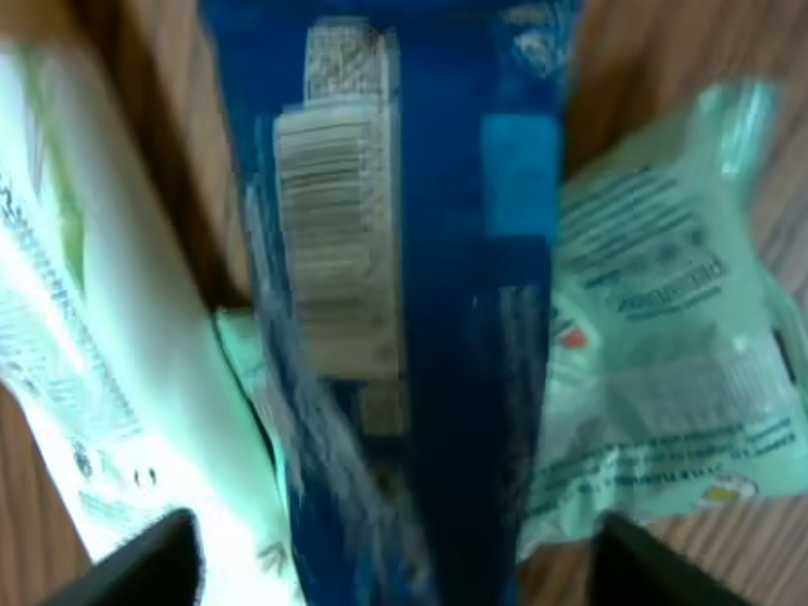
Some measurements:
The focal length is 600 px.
- How far must the end effector travel sideways and vertically to aim directly at the green snack packet seen at column 689, row 421 (cm)?
= right 5.2; up 1.3
- How far forward, along the gripper's axis, is the green snack packet seen at column 689, row 421 from the tips of the jaws (cm)? Just the number.
= 1.5
